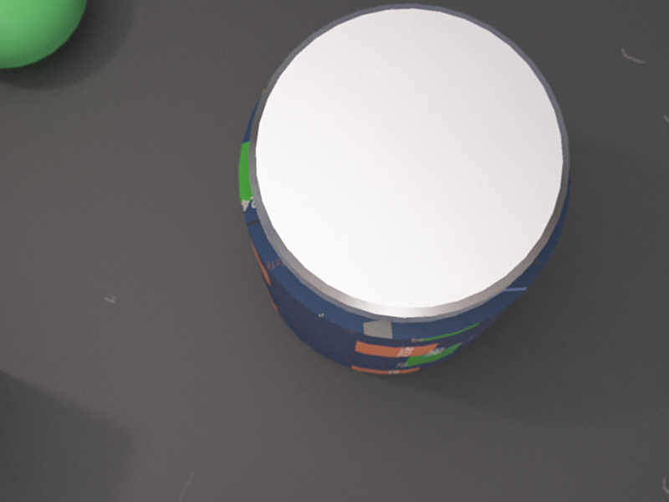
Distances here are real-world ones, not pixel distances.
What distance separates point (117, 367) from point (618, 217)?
170mm

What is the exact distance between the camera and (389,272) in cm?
32.6

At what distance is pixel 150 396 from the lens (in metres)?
0.45

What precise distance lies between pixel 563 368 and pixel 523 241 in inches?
5.31

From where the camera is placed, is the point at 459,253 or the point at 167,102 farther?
the point at 167,102

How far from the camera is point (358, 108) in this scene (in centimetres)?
33.2

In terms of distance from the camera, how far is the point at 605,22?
0.47m

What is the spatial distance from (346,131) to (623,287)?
16.0 centimetres

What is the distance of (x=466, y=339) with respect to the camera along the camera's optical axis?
38.6cm

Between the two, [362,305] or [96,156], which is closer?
[362,305]

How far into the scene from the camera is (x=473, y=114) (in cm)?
33.2

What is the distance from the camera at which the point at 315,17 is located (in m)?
0.47

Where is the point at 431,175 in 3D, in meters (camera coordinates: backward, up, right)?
(-0.330, 0.018, 0.023)

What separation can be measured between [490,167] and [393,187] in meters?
0.02

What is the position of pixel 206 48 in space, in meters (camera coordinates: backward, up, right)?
(-0.470, 0.068, -0.043)

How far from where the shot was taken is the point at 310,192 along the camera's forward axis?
32.9 centimetres
